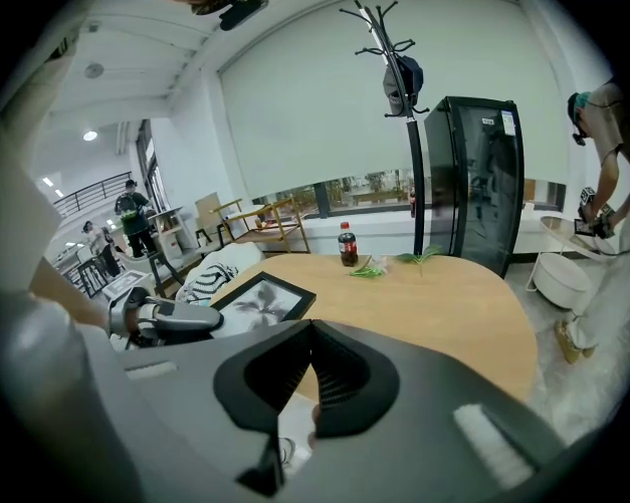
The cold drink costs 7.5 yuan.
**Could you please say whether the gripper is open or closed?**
Closed, with its tips together

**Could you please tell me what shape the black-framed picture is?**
Rectangular

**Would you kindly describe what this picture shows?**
A gripper is in front of a light wooden table with a dark drink bottle, some greenery and a framed picture on it, in a bright room with a coat stand, a tall black glass-fronted cabinet and a few people.

**need distance pixel (311, 279) to pixel (217, 127)
In cm, please. Number only.**
192.5

**More than 60 cm between the camera and pixel (379, 120)?**
Yes.

**For this image, determine the depth of the bottle located at (346, 244). In cm, please. Number only.**
48.6

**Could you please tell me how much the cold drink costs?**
7.5 yuan

**the depth at pixel (217, 127) in cm? Number only.**
119.1

